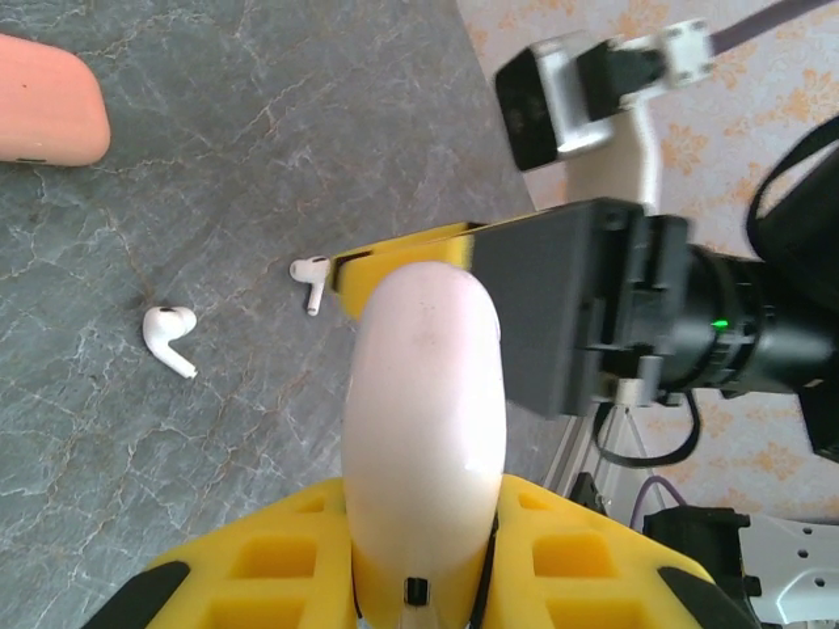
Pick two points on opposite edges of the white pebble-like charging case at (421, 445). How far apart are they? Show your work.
True size ≈ 2.1 cm
Edges: (342, 445), (505, 445)
Size in the image = 505 - 342 = 163 px
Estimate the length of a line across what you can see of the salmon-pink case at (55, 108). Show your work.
True size ≈ 4.4 cm
Edges: (55, 47), (55, 164)
Size in the image = 164 - 47 = 117 px
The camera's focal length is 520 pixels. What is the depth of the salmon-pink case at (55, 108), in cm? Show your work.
Distance = focal length * true size / size in the image = 520 * 4.4 / 117 = 19.6 cm
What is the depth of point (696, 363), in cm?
18.7
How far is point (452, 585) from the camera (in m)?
0.067
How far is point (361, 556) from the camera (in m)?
0.067
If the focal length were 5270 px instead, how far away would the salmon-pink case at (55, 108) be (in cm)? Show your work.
Distance = focal length * true size / size in the image = 5270 * 4.4 / 117 = 198.2 cm
